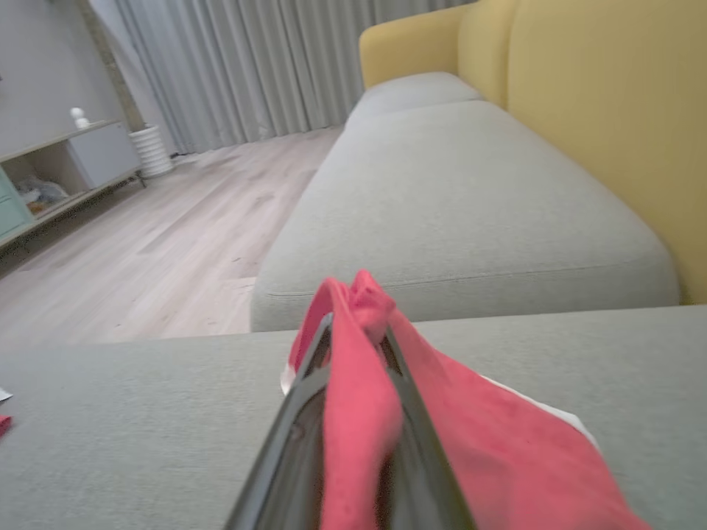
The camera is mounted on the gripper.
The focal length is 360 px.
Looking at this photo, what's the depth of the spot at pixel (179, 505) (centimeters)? 20.2 cm
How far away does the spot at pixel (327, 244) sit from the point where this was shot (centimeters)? 53.4 cm
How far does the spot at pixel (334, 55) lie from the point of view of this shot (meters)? 3.205 m
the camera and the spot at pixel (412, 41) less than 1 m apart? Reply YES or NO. NO
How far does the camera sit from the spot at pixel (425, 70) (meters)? 2.380 m
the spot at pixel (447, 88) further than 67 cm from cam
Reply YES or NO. YES
